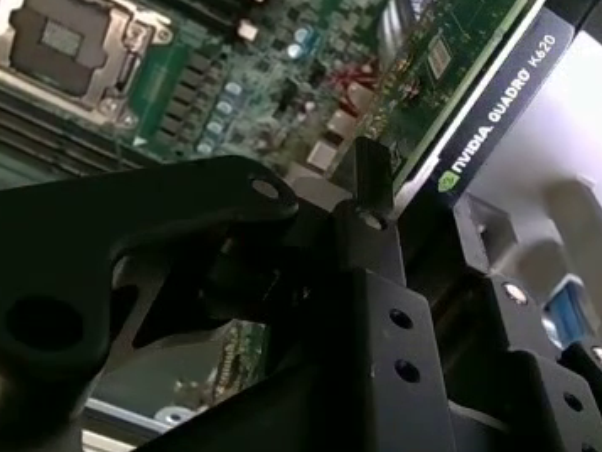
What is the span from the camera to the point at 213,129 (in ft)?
1.251

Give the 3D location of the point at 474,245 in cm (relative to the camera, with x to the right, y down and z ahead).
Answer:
(3.4, 0.4, 12.8)

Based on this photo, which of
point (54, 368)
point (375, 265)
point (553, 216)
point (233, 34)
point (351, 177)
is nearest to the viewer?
point (54, 368)

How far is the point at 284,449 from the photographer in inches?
2.88

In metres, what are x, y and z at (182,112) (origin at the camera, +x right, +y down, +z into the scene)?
(-0.065, -0.063, 0.379)

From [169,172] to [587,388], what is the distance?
6.8cm

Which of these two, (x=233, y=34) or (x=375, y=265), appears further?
(x=233, y=34)

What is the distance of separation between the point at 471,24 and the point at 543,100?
0.280 meters

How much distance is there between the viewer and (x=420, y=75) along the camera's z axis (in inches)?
5.60

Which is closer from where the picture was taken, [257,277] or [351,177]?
[257,277]

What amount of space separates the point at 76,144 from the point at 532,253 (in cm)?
29.3

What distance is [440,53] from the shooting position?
0.137 meters

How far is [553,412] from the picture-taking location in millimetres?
83

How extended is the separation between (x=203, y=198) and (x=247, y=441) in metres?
0.039

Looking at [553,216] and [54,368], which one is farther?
[553,216]

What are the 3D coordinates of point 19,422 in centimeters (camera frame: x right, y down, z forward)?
(-2.7, 1.9, 6.8)

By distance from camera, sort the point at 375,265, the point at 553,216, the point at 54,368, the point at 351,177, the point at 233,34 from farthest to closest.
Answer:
the point at 553,216 > the point at 233,34 > the point at 351,177 > the point at 375,265 > the point at 54,368

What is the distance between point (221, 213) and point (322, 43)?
11.02 inches

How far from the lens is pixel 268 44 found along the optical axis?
1.187ft

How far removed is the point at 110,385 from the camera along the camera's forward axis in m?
0.311

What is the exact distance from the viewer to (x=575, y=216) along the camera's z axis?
0.388 metres

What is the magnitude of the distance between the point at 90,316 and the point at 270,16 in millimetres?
305

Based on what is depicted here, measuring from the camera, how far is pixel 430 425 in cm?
7.3
